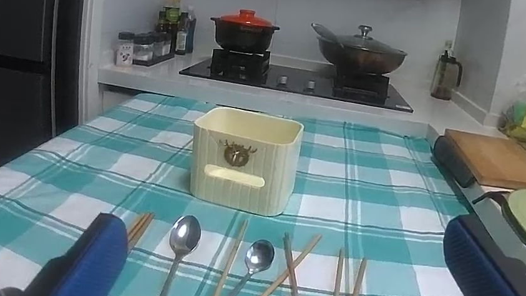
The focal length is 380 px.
the chopstick at column 316, row 237 observed depth	53.0 centimeters
camera-nearest of the small spoon at column 185, row 235 and the black pot at column 251, row 34	the small spoon
the black pot at column 251, row 34 est. width	20.2 centimeters
the stove at column 236, row 68 camera depth	130.2 centimeters
